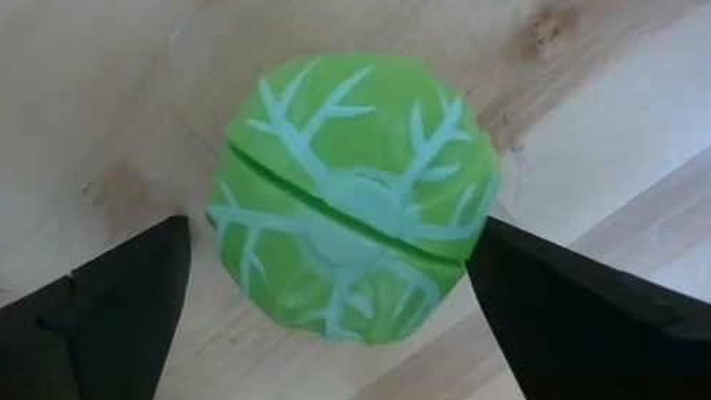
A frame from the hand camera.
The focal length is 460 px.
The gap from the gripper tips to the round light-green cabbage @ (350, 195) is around 0.04 m.
